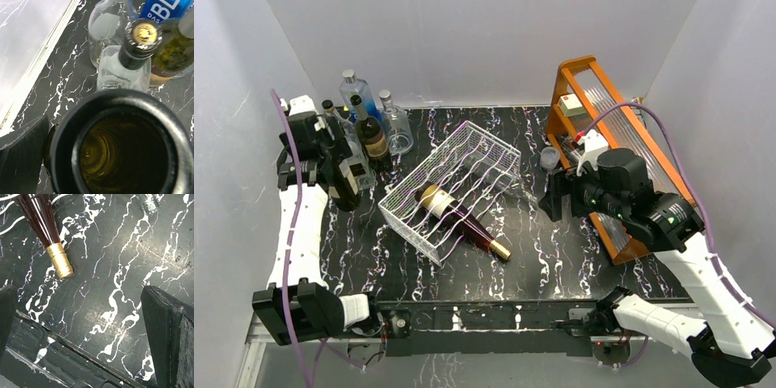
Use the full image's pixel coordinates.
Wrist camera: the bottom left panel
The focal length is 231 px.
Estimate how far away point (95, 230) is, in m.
0.443
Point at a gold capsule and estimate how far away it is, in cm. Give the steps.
Pixel: (60, 261)
Opposite edges: (53, 244), (67, 278)
Size in the image = sqrt((67 - 53)**2 + (278 - 244)**2) = 37 px
Real size ~ 6.4 cm
Depth = focal length * real size / size in the image = 231 * 6.4 / 37 = 40.0 cm
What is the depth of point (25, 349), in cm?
45.8
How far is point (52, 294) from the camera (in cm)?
45.2
